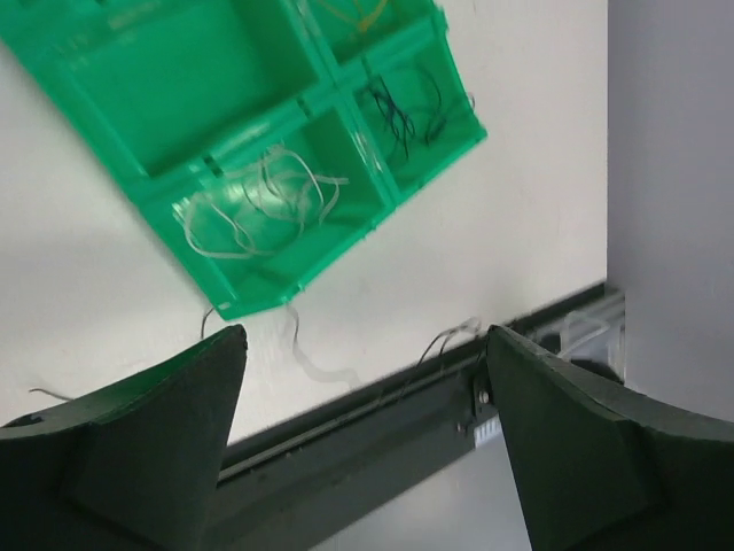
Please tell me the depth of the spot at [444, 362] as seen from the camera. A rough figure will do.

24 inches

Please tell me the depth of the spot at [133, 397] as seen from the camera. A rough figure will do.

3 inches

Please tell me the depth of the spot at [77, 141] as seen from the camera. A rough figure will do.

14 inches

